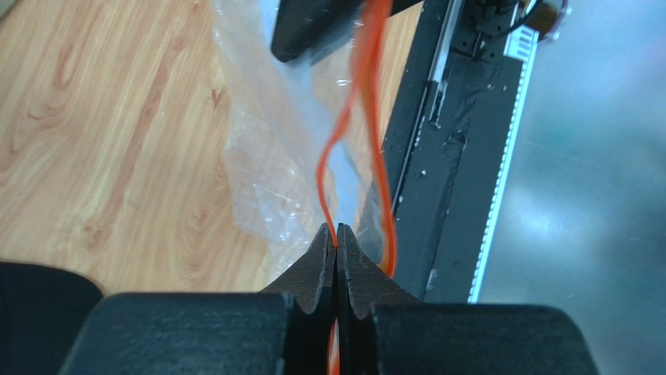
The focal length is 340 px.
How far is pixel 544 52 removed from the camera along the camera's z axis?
46.1 cm

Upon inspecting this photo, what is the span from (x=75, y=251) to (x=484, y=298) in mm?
466

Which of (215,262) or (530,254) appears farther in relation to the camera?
(530,254)

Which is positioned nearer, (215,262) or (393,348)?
(393,348)

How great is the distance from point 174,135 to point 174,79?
6.5cm

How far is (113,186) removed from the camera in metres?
0.36

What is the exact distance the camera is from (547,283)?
430 mm

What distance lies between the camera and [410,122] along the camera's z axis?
42.7 centimetres

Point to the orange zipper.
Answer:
(322, 171)

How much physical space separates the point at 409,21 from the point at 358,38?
0.37 metres

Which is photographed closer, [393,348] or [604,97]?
[393,348]

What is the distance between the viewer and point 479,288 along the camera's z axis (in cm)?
41.4

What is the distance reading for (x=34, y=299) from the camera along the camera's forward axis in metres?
0.32

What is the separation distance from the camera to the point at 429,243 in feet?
1.34

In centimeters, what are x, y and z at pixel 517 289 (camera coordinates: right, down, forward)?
(22.6, 12.5, 42.2)

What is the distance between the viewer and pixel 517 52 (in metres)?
0.45

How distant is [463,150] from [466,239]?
0.367ft

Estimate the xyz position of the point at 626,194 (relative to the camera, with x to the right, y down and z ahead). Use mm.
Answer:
(400, 5, 462)
